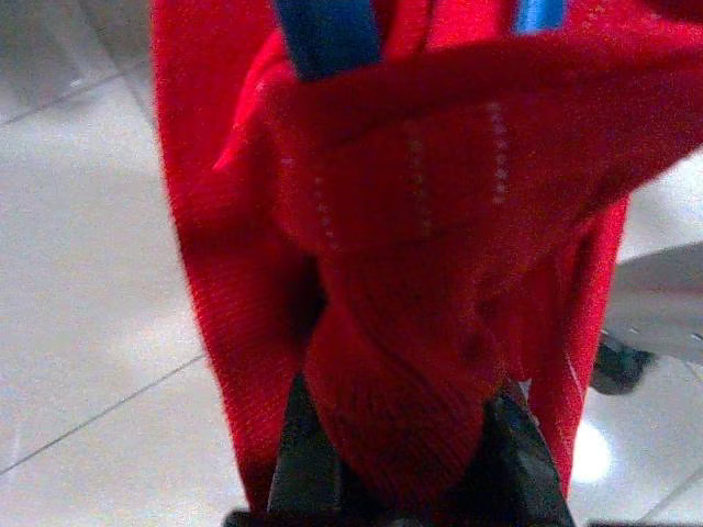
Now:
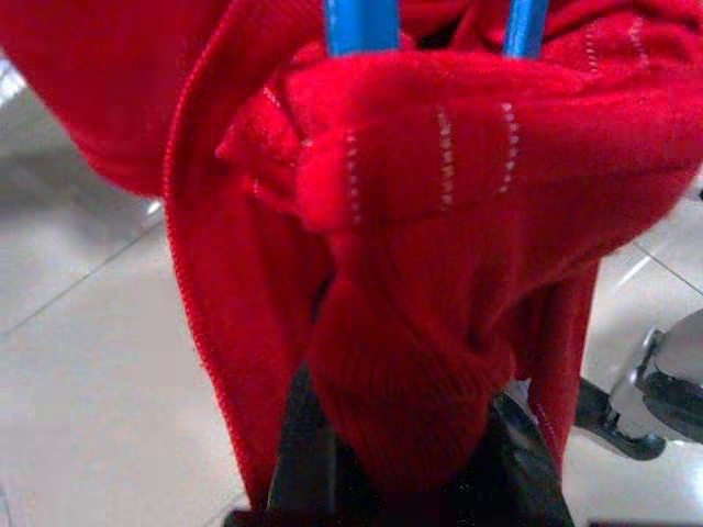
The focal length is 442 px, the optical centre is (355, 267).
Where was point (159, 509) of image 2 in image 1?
[49, 394]
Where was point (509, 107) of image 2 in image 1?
moved
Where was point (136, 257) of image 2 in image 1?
[49, 122]
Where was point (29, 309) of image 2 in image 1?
out of view
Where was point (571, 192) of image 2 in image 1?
on the gripper
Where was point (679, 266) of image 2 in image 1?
hidden
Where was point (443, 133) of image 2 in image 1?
moved
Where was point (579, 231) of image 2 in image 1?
on the gripper
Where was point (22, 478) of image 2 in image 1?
out of view
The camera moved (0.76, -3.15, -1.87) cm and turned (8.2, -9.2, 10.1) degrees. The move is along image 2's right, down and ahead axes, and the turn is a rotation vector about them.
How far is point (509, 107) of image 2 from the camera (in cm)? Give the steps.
Match in image 1: it moved, so can't triangulate
Depth ≈ 5.3 cm
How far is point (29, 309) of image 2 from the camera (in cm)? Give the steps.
Match in image 1: out of view, so can't triangulate
Depth ≈ 85.7 cm
